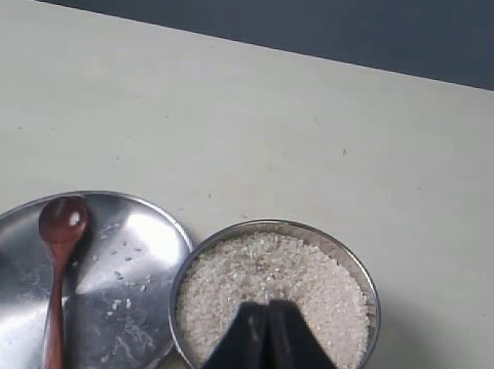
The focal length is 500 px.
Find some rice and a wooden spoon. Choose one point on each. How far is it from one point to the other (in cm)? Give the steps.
Rice: at (260, 267), depth ≈ 36.6 cm
Wooden spoon: at (64, 215), depth ≈ 43.8 cm
Offset in the image plane ≈ 17.4 cm
Depth offset = 43.8 - 36.6 = 7.2 cm
Straight-line distance = √(offset in the image plane² + depth offset²) = √(17.4² + 7.2²) = 18.8 cm
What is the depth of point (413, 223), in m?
0.475
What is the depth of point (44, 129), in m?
0.539
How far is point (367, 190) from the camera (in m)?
0.503
